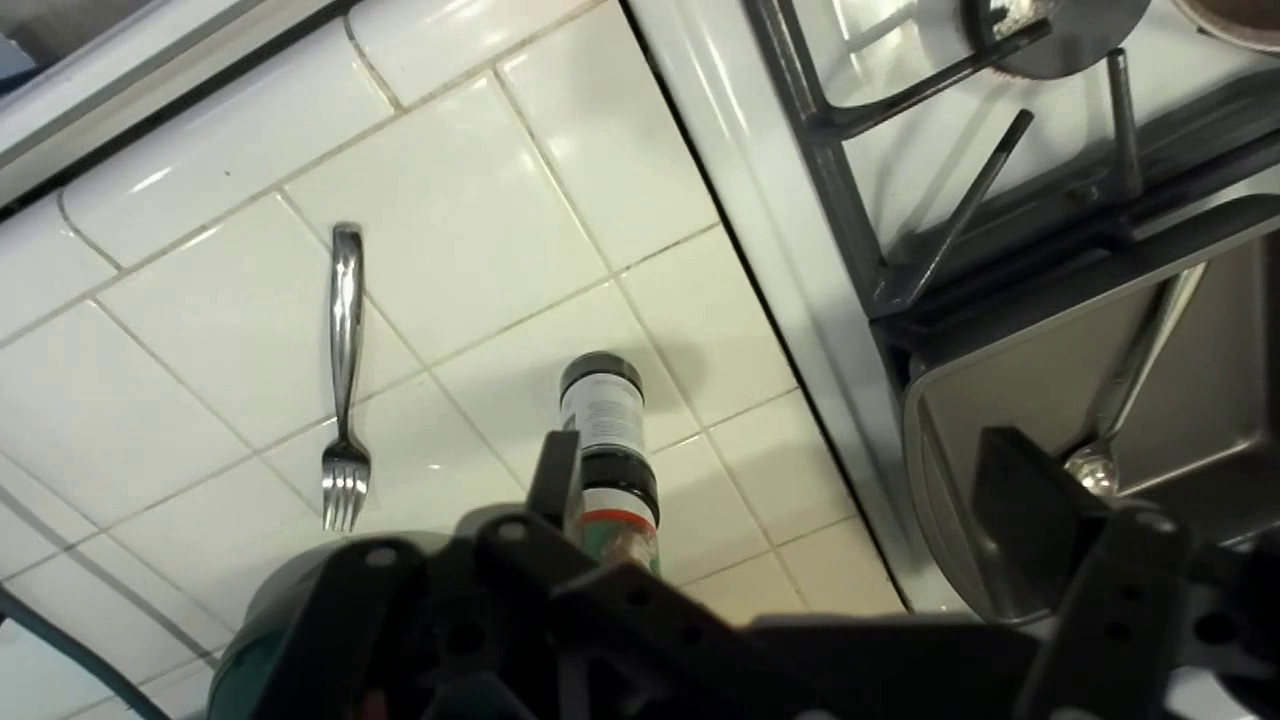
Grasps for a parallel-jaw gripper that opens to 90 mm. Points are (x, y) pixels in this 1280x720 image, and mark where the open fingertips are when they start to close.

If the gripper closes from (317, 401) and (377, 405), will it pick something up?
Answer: Yes

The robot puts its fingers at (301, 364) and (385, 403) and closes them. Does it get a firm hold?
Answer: Yes

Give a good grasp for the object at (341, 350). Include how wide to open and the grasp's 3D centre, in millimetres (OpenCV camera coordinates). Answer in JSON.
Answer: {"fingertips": [[316, 390], [377, 396]], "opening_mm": 30, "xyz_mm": [-156, 15, 383]}

